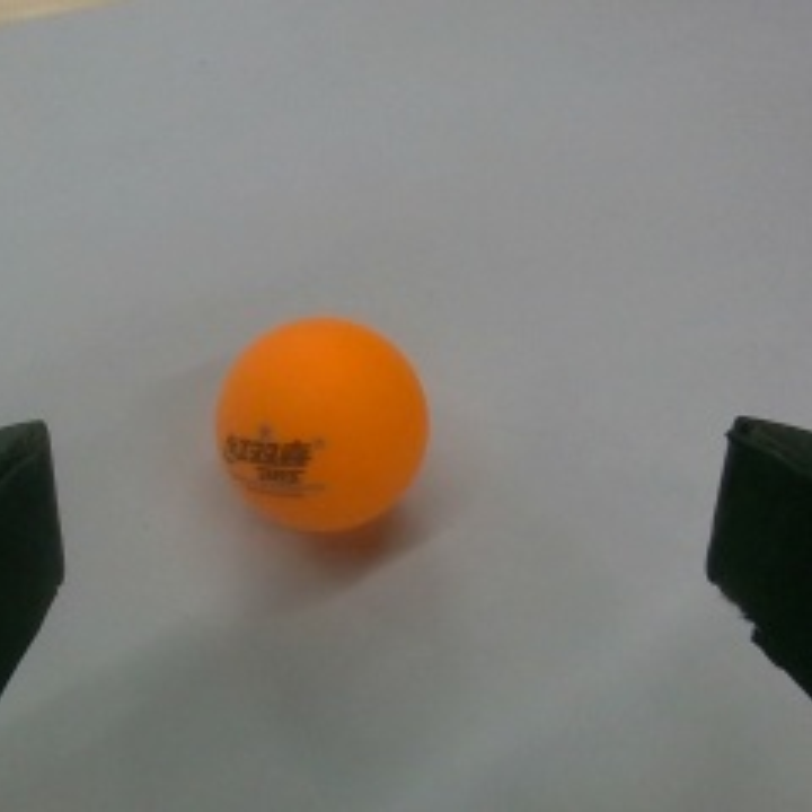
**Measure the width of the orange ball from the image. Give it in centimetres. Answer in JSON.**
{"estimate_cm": 3.7}

